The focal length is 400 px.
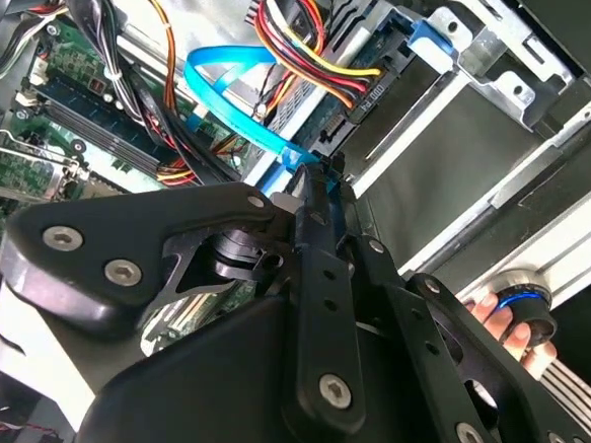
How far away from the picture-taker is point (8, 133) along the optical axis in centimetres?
28.2

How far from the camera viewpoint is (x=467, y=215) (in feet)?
0.55

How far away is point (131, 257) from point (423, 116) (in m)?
0.12

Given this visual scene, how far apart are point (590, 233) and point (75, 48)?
1.525 ft

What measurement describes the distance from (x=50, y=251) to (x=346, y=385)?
0.05 m

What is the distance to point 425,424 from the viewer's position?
6.8 centimetres

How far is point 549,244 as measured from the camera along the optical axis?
38.8 cm

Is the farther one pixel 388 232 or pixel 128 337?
pixel 388 232

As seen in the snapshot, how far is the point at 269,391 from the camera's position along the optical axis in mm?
65

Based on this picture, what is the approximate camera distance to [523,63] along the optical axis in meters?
0.14

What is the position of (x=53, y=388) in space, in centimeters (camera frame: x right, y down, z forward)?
(-4.0, 2.7, 6.5)

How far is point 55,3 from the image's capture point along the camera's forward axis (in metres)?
0.24

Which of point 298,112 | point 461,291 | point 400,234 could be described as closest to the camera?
point 298,112

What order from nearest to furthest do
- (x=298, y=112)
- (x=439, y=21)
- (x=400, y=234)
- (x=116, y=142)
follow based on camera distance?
(x=439, y=21), (x=298, y=112), (x=400, y=234), (x=116, y=142)

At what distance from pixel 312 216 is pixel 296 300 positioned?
0.04 meters

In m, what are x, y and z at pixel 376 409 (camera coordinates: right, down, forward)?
(0.014, 0.033, 0.072)

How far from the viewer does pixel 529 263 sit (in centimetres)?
40.1

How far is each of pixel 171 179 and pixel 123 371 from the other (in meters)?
0.21

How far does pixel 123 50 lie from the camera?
0.28 metres

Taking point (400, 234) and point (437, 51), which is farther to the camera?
point (400, 234)

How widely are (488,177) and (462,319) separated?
11.4 centimetres

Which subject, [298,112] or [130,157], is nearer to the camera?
[298,112]

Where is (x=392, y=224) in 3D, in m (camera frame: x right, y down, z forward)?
(0.062, 0.002, 0.257)
